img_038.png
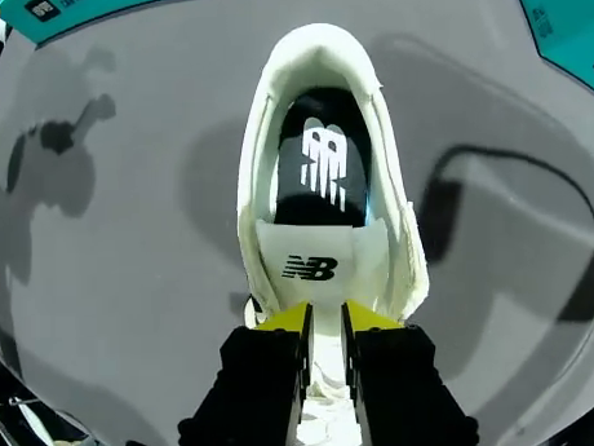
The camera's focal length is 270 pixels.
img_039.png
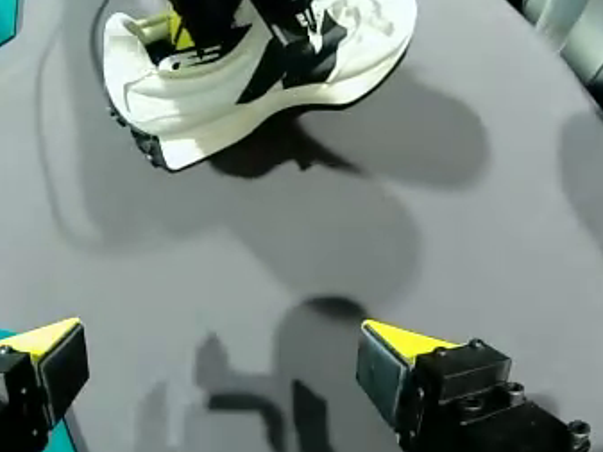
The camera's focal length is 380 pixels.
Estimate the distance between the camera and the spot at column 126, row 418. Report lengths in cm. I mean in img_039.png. 23
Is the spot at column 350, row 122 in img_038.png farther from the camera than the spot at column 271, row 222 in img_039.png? No
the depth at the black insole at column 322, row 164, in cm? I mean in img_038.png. 17
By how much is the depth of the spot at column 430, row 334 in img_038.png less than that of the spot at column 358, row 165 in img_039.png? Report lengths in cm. 9
